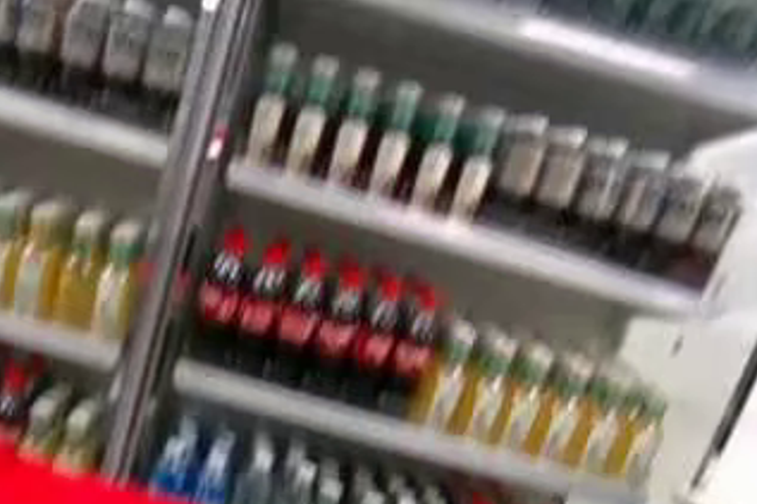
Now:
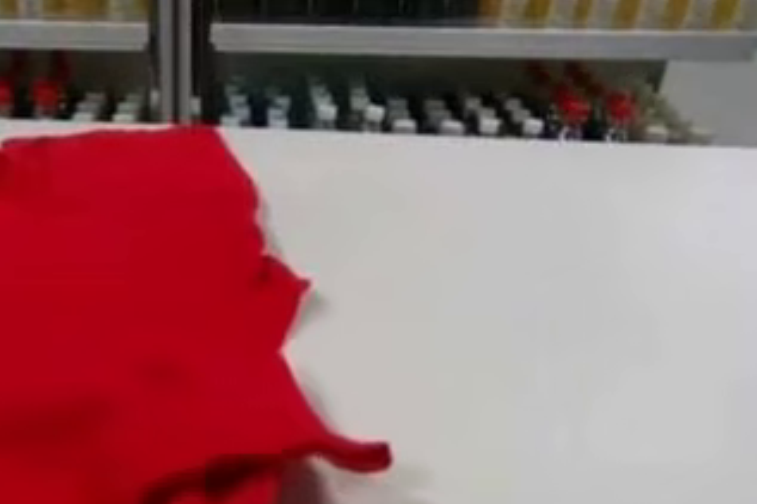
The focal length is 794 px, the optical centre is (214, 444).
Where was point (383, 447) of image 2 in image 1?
out of view
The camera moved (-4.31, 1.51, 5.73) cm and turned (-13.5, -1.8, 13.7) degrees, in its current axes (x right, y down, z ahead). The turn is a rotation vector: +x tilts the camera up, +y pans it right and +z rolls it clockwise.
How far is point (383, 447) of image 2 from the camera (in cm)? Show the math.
Same point in image 1: out of view, so can't triangulate
Depth by eye: about 25.9 cm
